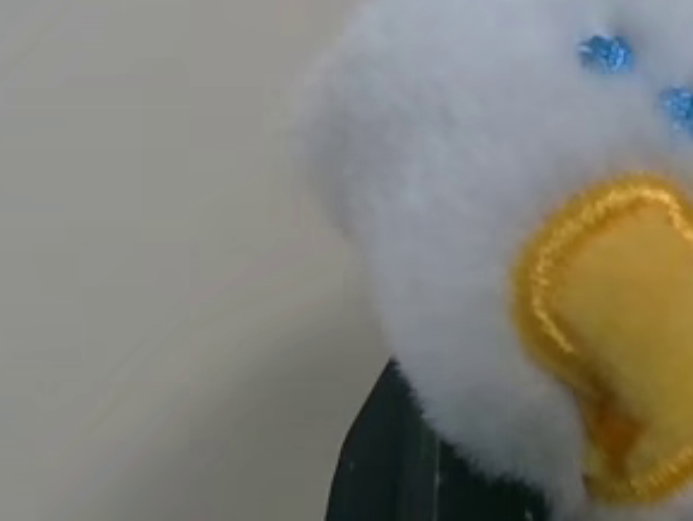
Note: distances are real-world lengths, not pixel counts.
Input: How far off is the spot at pixel (449, 133) from the spot at pixel (624, 438)? Answer in a sentence.
Output: The spot at pixel (449, 133) lies at a distance from the spot at pixel (624, 438) of about 2.4 cm.
Input: How distant is the spot at pixel (432, 188) from the spot at pixel (380, 135)? Answer in a sentence.
Output: Going straight from the spot at pixel (380, 135) to the spot at pixel (432, 188) covers 0.6 cm.
Input: what depth is the spot at pixel (624, 438) at
Answer in a sentence.
Output: The range from the camera to the spot at pixel (624, 438) is 6.2 cm.
Input: Give me the depth of the spot at pixel (449, 133). Answer in a sentence.
Output: Measured from the camera, the spot at pixel (449, 133) is 6.4 cm away.
